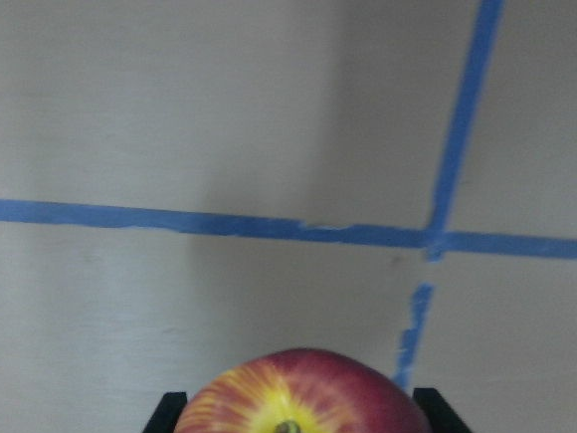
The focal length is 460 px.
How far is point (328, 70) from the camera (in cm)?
20.2
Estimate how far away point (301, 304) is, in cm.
22.6
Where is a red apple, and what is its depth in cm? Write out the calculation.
Pixel: (299, 412)
Edge pixels: (182, 413), (421, 413)
Size in pixels = 421 - 182 = 239 px
Physical size: about 6.7 cm
Distance from the camera = focal length * physical size / size in pixels = 460 * 6.7 / 239 = 12.9 cm
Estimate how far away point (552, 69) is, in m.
0.213
